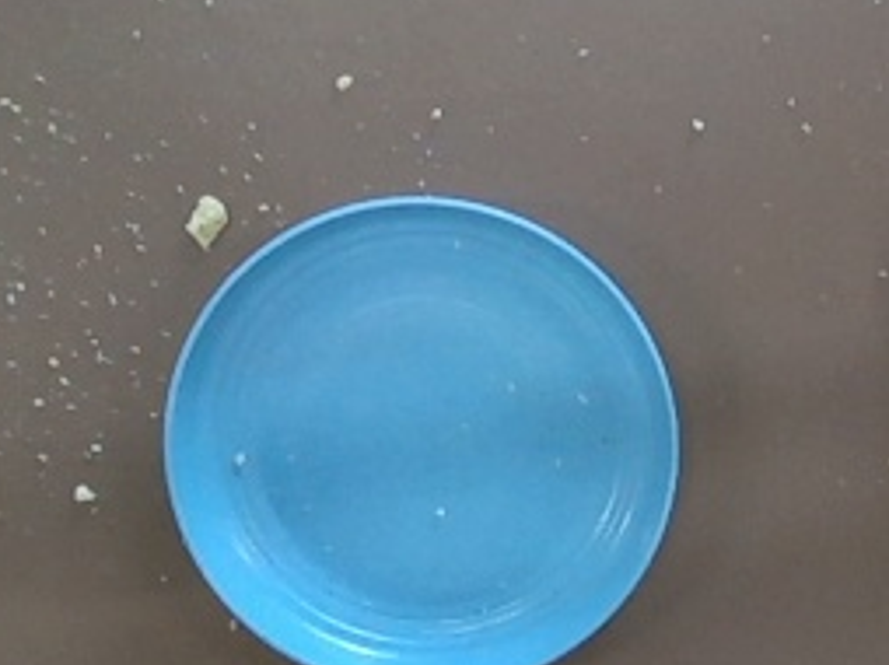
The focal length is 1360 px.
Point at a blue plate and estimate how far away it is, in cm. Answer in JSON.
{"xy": [421, 407], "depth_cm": 54.1}
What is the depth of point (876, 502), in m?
0.565
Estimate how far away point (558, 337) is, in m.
0.534
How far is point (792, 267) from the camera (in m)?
0.542
